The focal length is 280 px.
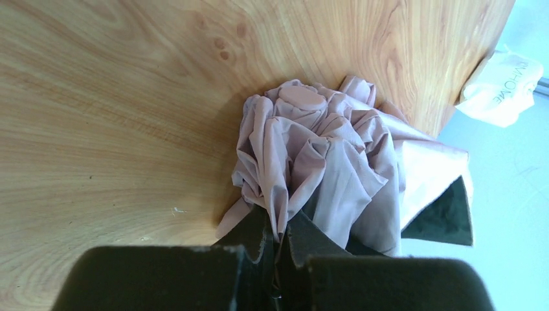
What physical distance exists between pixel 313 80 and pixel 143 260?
0.14 metres

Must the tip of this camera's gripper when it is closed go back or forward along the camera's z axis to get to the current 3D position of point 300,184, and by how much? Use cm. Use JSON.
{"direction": "back", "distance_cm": 3.1}

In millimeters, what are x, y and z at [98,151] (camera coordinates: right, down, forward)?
(-59, -2, 90)

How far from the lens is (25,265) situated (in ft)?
0.30

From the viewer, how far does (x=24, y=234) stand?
0.09m

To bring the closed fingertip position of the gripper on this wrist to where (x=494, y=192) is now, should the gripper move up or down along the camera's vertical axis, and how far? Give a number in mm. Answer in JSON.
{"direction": "down", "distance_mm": 64}

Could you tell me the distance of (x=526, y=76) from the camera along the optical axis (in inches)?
20.08

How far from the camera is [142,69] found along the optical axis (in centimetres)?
8.6

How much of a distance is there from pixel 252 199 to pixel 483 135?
0.78 meters

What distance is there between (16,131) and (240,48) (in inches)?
2.94

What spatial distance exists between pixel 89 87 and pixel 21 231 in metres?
0.05

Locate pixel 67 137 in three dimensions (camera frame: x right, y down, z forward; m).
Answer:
(-0.062, -0.006, 0.081)

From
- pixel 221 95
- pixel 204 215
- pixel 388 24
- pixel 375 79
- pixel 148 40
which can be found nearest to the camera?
pixel 148 40

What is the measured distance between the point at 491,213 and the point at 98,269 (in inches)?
32.06

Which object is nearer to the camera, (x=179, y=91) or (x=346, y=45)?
(x=179, y=91)

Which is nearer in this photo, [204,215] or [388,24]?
[204,215]

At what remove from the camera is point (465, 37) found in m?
0.37

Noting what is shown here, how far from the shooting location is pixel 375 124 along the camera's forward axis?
0.16 meters

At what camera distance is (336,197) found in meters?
0.13

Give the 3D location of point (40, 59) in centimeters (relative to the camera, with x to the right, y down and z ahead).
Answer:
(-5.8, -2.4, 6.8)

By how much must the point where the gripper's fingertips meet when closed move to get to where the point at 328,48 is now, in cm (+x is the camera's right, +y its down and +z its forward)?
(2.8, -7.8, 0.4)

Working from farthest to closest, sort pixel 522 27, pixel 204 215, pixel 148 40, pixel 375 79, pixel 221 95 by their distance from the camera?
pixel 522 27, pixel 375 79, pixel 204 215, pixel 221 95, pixel 148 40

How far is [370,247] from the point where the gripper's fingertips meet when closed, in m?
0.08

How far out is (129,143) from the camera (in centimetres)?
9.6

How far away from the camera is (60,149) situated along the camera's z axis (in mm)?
81

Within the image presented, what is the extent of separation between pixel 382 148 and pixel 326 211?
61 millimetres
